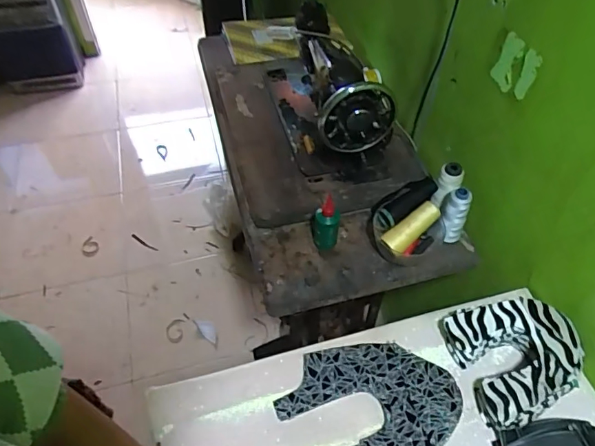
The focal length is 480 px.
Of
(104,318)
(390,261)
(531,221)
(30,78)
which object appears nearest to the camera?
(531,221)

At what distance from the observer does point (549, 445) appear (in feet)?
1.95

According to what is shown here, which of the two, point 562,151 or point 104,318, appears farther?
point 104,318

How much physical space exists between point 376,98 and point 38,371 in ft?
2.03

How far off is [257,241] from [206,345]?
754 mm

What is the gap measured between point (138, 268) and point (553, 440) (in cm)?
139.9

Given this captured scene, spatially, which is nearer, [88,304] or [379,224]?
[379,224]

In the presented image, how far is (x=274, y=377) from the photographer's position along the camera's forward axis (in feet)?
2.21

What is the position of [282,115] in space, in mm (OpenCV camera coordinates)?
(-33, -239, 1064)

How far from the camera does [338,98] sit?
76.7 cm

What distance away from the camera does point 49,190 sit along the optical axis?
76.31 inches

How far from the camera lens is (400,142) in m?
0.99

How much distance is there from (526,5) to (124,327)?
4.580 ft

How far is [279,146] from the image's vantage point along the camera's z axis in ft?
3.20

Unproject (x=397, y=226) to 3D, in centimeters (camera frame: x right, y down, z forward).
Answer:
(16.9, 0.6, 80.1)

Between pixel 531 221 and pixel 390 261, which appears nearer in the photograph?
pixel 531 221

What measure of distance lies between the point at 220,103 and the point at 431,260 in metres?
0.59

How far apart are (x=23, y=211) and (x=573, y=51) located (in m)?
1.87

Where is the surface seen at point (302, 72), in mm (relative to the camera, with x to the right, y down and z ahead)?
(13, -347, 1103)

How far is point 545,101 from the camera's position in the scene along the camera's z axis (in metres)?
0.68

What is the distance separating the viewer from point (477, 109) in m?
0.86

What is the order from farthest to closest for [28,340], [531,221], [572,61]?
[531,221]
[572,61]
[28,340]

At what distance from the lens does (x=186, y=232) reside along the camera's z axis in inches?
71.02
